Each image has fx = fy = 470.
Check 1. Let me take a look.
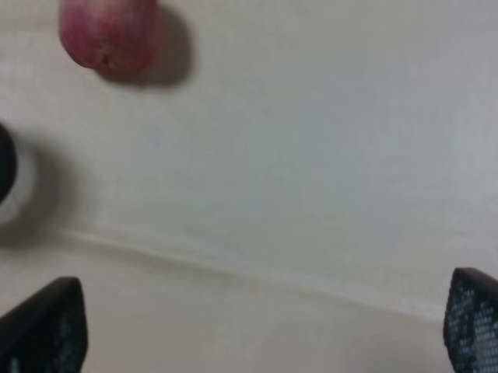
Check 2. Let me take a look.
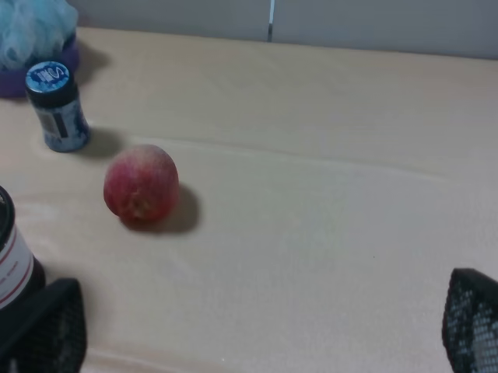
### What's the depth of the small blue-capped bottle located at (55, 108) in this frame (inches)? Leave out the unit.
18.6

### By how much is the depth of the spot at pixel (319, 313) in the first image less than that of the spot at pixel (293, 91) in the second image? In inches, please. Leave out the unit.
10.1

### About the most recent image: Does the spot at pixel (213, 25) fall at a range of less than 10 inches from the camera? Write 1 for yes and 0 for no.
0

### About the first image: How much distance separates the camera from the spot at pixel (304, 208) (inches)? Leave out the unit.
14.2

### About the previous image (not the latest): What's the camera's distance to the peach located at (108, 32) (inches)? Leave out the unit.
12.0

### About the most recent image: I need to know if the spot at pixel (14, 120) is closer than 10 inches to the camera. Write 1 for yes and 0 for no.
0

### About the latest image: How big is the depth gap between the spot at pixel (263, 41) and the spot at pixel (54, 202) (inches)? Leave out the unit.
8.8

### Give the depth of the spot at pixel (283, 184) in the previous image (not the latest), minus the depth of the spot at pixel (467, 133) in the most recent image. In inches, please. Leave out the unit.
-8.6

